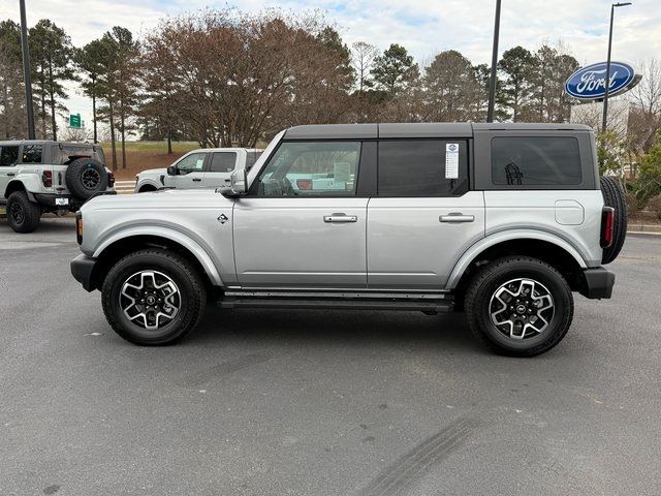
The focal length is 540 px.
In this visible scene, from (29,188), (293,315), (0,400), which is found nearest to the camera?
(0,400)

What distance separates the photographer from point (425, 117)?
28.9m

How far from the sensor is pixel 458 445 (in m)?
3.04

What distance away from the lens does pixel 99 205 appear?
465cm

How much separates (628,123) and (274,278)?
26.0m

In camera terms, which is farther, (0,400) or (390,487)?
(0,400)

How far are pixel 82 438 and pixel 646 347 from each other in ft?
14.8

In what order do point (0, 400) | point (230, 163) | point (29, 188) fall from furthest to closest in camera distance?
point (230, 163), point (29, 188), point (0, 400)

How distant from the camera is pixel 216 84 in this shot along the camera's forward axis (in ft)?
71.6

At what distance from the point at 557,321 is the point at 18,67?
4324 centimetres

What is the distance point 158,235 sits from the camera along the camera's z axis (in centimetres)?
452

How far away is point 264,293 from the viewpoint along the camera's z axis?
4.60 m

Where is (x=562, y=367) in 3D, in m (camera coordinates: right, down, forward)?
(1.84, 0.94, 4.24)

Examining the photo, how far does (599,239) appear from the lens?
168 inches

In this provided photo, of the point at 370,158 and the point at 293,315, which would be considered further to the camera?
the point at 293,315

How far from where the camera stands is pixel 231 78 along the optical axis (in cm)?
2180

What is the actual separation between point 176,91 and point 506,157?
20.2m

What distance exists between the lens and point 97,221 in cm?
460

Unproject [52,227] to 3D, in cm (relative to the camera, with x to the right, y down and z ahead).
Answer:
(-666, -48, 1281)

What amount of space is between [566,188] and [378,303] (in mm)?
1773

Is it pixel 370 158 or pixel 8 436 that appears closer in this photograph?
pixel 8 436

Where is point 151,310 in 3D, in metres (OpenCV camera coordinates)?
(-1.55, 0.54, 4.64)

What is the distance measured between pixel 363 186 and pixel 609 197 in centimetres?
209
